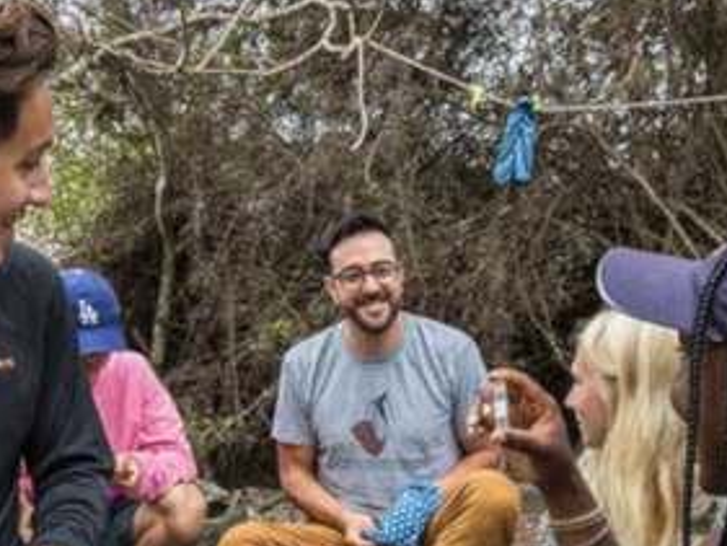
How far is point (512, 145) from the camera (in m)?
4.504
